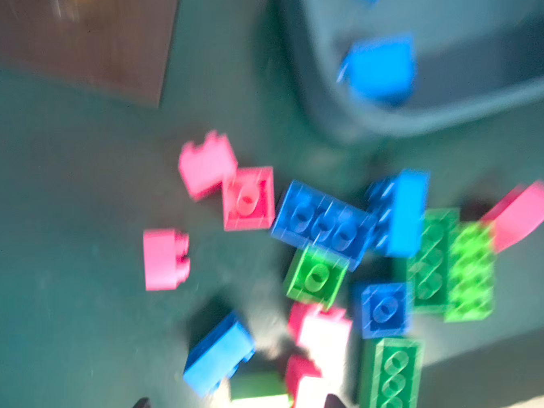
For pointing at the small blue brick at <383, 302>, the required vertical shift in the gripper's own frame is down.
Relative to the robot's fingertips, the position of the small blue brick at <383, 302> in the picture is higher.
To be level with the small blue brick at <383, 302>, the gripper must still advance 9.1cm.
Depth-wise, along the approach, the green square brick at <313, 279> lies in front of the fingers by 9.5cm.
